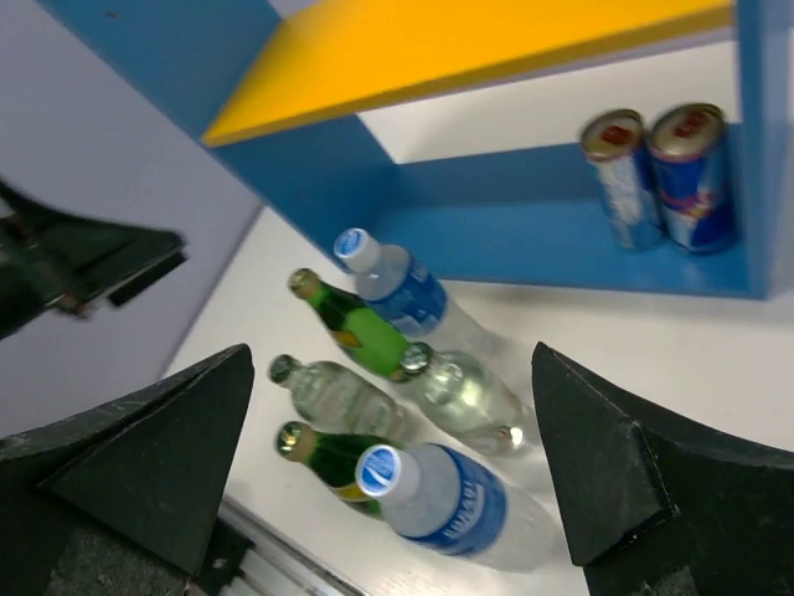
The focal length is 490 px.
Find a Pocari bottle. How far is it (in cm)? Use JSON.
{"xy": [442, 499], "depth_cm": 28.4}
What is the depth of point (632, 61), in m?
0.623
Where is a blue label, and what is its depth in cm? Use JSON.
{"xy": [475, 524], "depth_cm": 30.1}
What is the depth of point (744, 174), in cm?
29.8
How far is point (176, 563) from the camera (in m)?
0.102
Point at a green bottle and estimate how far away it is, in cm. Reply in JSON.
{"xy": [360, 332], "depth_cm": 48.5}
